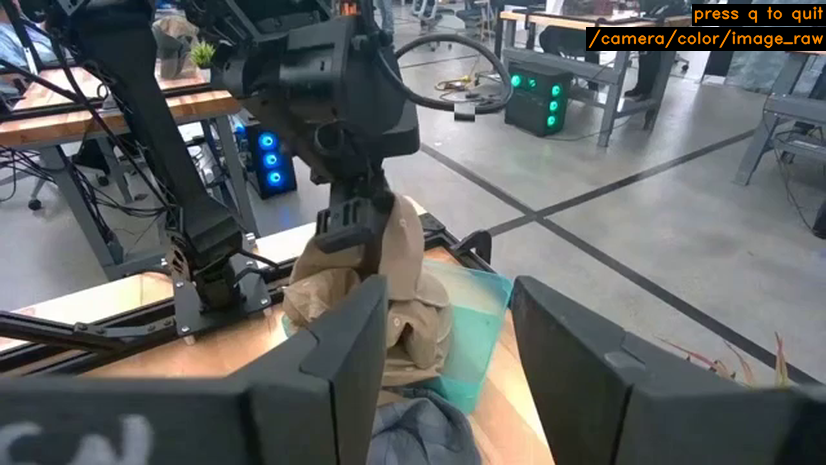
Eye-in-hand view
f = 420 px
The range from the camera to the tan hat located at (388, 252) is 0.403 metres.
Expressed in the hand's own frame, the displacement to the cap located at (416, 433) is 0.007 metres to the left, 0.290 metres down and 0.234 metres forward.
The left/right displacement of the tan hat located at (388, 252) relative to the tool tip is 0.034 metres to the left.
